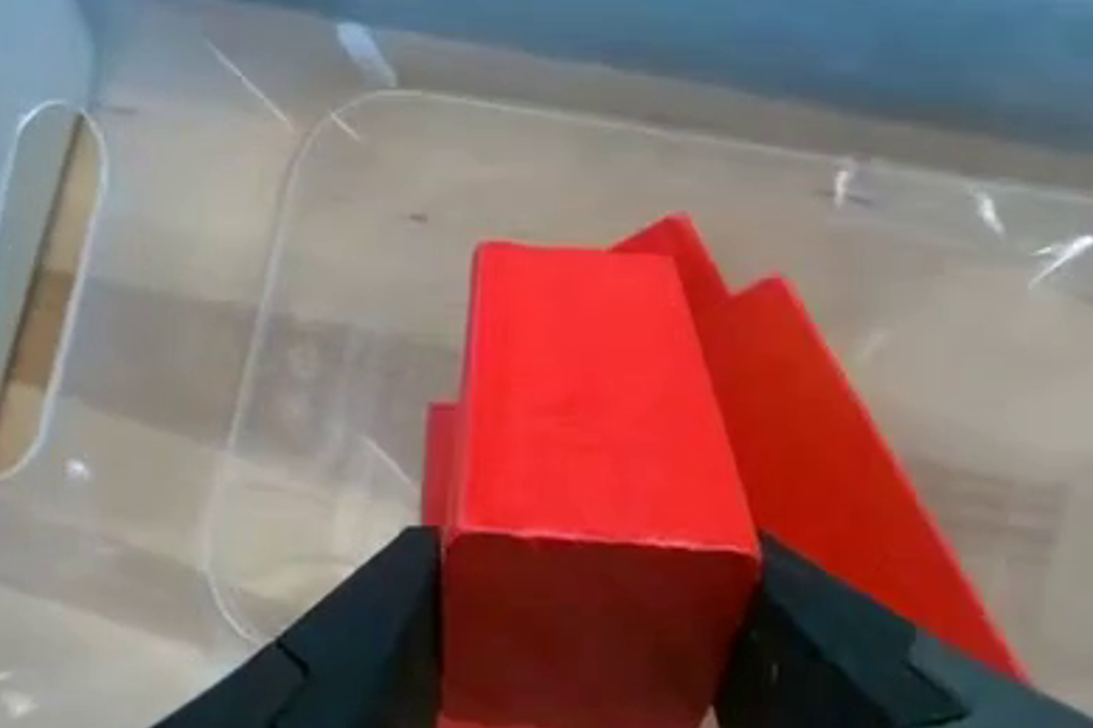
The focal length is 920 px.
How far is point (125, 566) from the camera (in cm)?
20.3
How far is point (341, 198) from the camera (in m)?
0.196
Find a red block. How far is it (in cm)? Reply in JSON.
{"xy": [599, 552], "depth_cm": 8.2}
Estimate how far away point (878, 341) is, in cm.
17.2
